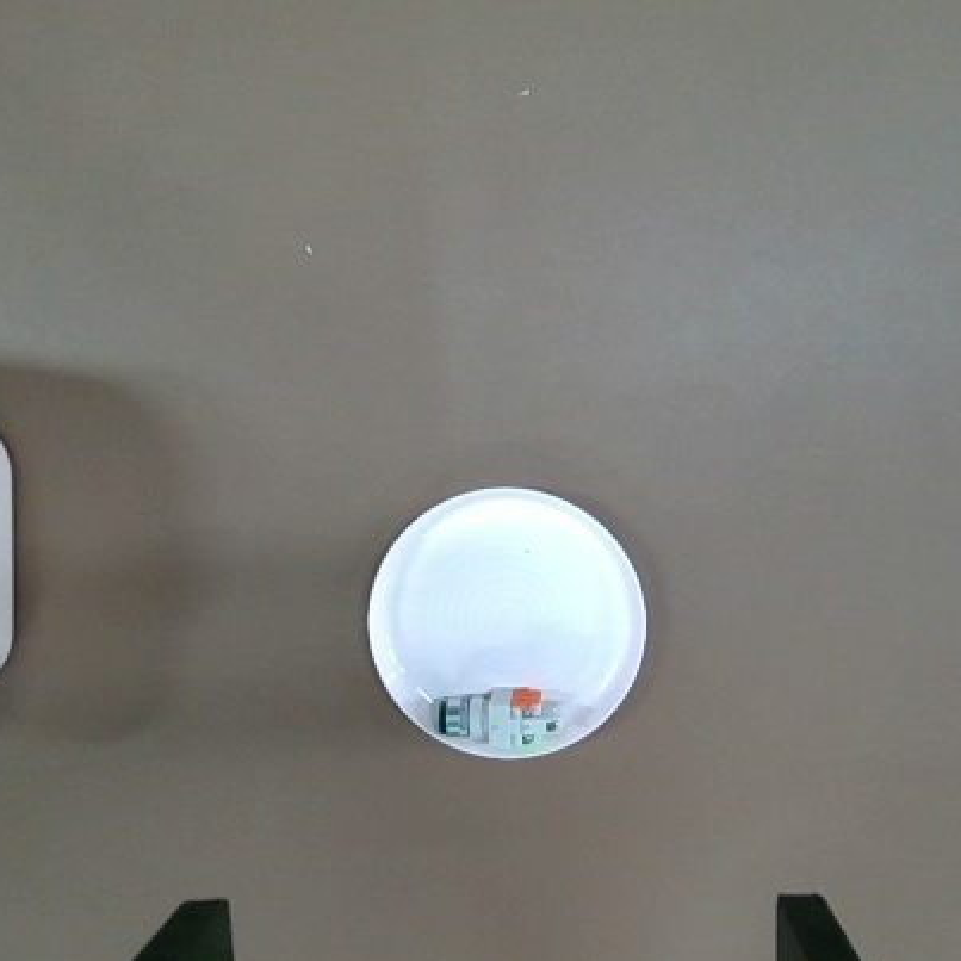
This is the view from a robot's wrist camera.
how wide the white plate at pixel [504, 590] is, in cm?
18.4
